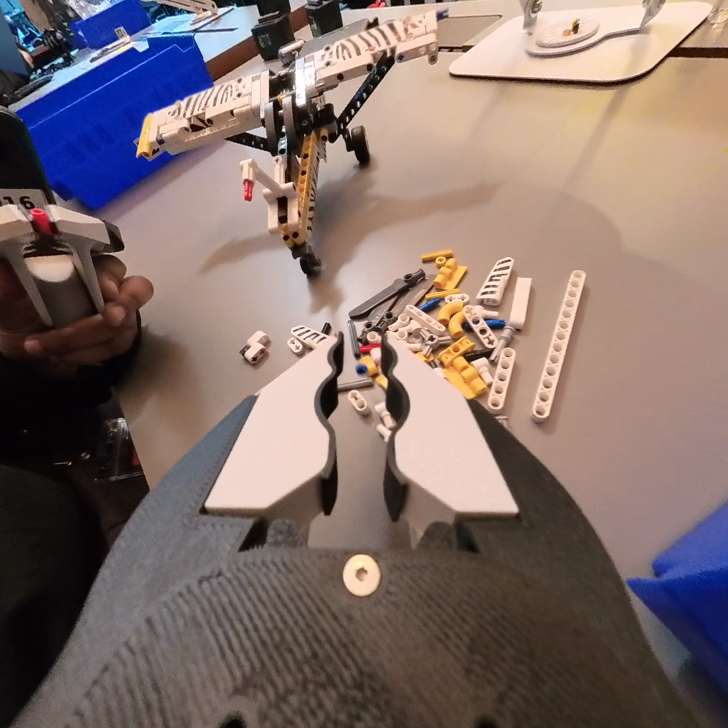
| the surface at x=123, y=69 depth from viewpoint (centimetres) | 54.0 |
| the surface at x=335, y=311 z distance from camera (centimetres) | 23.6 |
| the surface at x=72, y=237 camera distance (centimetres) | 16.3 |
